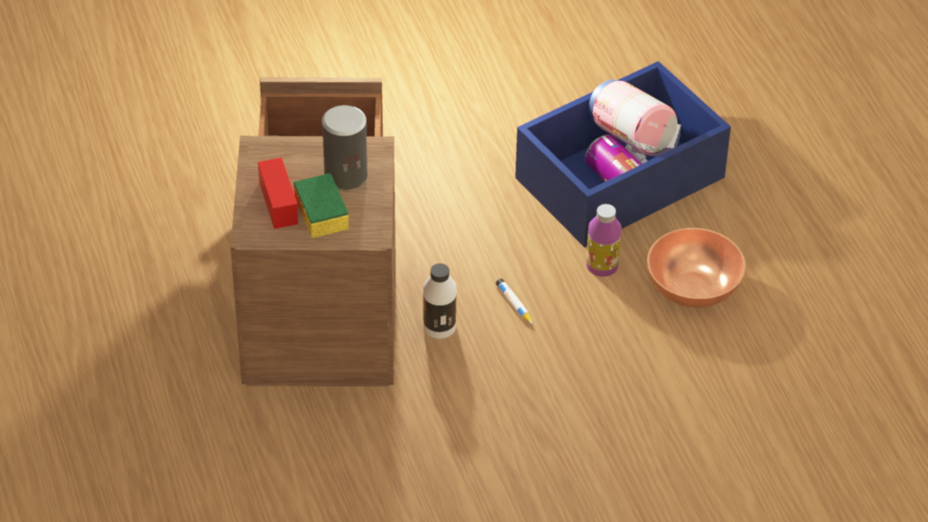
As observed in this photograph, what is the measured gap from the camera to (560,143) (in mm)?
4219

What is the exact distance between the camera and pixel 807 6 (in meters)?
4.546

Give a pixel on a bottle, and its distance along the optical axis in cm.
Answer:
[604, 242], 400.7 cm

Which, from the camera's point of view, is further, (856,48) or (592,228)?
(856,48)

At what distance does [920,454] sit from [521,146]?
0.855 meters

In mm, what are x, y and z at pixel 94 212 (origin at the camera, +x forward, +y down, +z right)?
(4155, -81, -623)

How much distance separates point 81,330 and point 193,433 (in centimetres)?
29.0

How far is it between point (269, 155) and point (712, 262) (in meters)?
0.776

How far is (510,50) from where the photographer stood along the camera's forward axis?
445.3cm

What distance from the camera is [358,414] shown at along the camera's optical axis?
3.855 metres

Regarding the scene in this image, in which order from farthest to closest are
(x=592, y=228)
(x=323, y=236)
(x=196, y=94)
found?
(x=196, y=94) → (x=592, y=228) → (x=323, y=236)

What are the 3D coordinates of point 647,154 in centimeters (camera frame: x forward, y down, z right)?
(419.4, -18.1, 31.2)

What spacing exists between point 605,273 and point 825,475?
0.526 meters

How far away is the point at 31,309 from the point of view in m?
4.000

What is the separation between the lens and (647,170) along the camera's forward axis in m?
4.079

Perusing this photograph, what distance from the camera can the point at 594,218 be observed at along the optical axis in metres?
4.018

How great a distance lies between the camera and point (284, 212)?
144.90 inches

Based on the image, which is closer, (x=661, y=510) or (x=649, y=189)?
(x=661, y=510)

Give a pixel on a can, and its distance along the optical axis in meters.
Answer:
[345, 146], 3.687 meters
